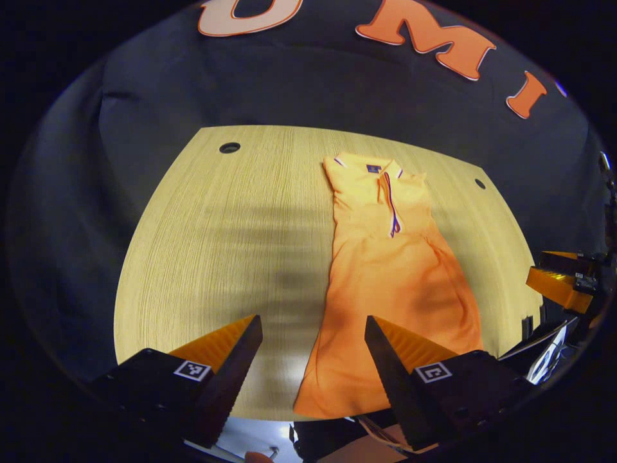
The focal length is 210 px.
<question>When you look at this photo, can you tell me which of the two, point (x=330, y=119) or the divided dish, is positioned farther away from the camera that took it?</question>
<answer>can't see any divided dish</answer>
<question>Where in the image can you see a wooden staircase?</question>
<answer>can't see any wooden staircase</answer>
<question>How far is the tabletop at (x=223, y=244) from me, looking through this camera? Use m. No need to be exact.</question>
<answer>around 0.32m</answer>
